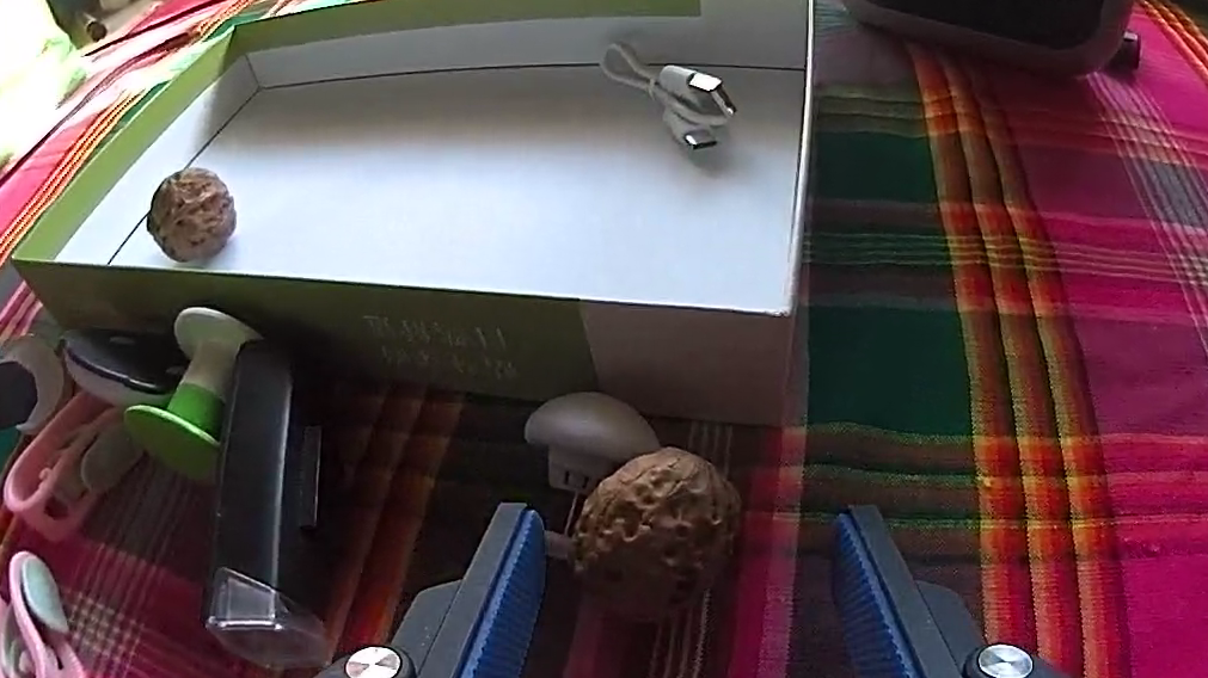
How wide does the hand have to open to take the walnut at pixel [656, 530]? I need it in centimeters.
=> 2.9 cm
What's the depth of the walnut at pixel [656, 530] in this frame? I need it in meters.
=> 0.111 m
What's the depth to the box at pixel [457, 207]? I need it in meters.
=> 0.207 m
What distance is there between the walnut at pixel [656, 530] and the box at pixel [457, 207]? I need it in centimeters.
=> 13.3 cm
